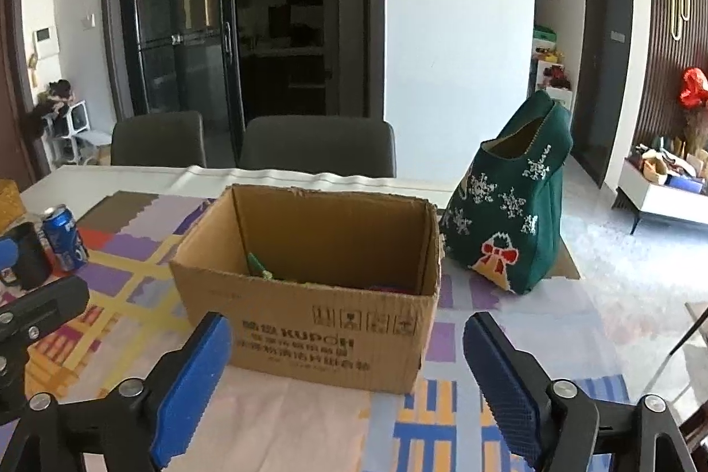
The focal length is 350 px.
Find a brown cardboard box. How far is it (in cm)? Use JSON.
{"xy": [321, 328], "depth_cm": 28.0}
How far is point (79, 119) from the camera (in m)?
1.683
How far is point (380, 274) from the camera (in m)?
0.423
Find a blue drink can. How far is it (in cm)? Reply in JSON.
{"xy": [60, 229], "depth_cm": 43.7}
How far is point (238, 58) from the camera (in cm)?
153.8
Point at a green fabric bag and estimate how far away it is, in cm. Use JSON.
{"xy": [500, 221], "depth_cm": 41.1}
